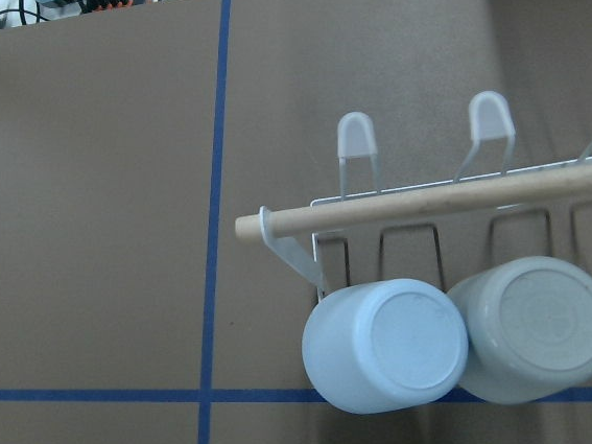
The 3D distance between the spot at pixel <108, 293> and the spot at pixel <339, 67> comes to 30 cm.
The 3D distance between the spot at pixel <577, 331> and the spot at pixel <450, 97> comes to 25 cm.
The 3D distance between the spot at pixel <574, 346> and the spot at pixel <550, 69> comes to 27 cm.
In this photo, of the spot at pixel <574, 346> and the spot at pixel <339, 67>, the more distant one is the spot at pixel <339, 67>.
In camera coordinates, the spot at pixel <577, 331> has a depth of 20 cm.
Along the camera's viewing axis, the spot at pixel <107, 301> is 44 cm out.
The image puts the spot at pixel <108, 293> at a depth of 45 cm.
